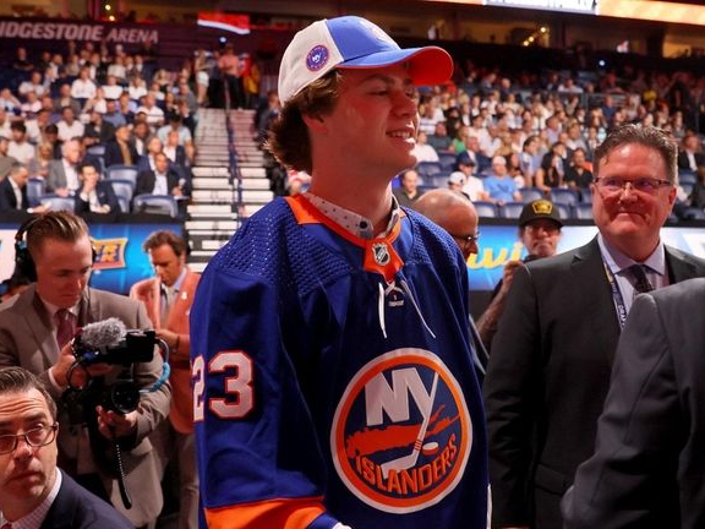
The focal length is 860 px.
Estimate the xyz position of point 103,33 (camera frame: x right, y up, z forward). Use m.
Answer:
(-4.65, 4.31, 16.25)

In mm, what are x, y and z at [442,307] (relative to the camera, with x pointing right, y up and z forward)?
(157, -76, 1494)

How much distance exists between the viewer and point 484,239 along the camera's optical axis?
31.8 ft

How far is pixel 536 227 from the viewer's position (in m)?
4.49

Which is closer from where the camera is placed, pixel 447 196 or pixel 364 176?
pixel 364 176

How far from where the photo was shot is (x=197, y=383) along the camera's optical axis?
1.29 m

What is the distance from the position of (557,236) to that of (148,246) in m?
2.78

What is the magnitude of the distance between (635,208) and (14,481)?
186 centimetres

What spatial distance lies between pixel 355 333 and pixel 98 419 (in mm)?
1435

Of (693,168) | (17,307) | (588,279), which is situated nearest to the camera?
(588,279)

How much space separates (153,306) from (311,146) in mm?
4104

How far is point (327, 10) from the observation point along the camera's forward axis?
2137 cm

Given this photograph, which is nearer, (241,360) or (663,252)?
(241,360)

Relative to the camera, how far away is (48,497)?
2428 mm

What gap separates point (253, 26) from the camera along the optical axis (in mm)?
18835

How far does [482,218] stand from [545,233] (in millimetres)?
5402

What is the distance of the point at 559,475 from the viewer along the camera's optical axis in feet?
6.90

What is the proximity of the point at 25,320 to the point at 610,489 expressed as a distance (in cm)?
206

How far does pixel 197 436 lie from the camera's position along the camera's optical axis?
1287 millimetres

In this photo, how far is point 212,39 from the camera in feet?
58.6

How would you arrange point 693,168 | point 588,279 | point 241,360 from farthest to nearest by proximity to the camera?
point 693,168 > point 588,279 > point 241,360

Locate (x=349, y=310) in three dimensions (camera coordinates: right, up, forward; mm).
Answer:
(-5, -73, 1359)

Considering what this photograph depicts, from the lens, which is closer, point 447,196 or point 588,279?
point 588,279
